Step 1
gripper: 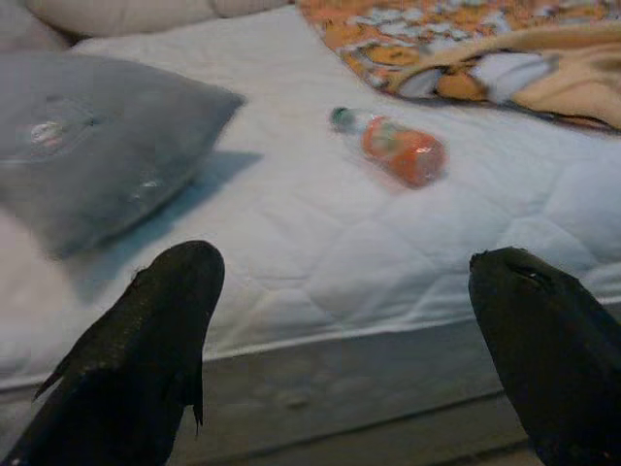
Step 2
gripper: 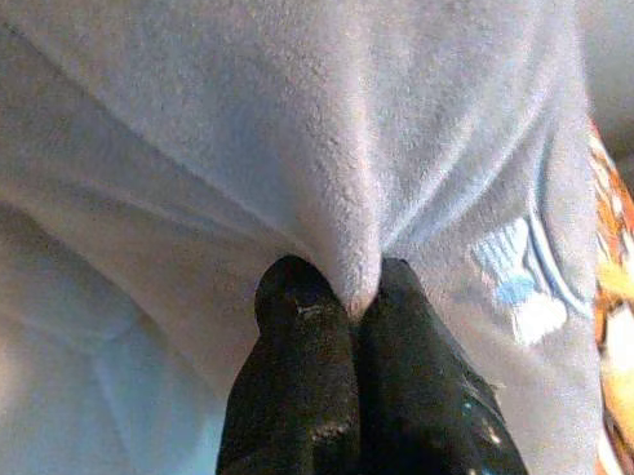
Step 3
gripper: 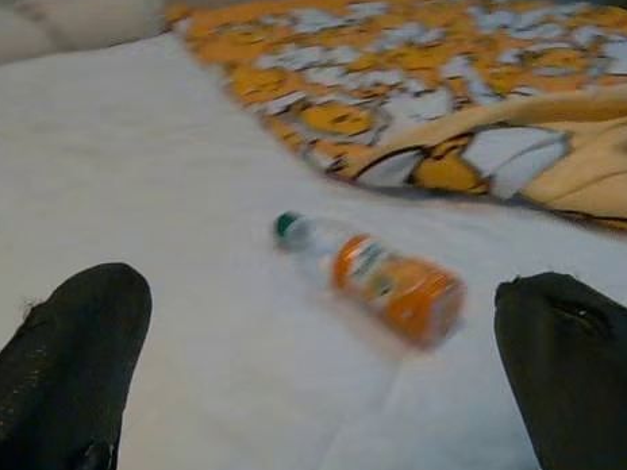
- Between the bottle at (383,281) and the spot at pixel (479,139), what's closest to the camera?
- the bottle at (383,281)
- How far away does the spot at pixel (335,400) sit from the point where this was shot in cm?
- 40.5 cm
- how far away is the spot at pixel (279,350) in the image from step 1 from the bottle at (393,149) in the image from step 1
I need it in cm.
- 26.6 cm
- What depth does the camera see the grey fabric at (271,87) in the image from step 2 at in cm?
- 6.8 cm
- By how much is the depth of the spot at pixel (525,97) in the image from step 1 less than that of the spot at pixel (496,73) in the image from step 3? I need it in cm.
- 35.5 cm
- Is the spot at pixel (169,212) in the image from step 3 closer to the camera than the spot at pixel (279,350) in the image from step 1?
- no
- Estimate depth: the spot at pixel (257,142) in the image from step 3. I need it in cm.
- 76.7 cm
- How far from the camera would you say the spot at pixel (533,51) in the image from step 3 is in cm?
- 103.9 cm
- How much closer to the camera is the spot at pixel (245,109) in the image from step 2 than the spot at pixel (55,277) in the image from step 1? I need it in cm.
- 36.7 cm
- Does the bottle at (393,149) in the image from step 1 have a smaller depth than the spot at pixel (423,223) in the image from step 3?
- yes
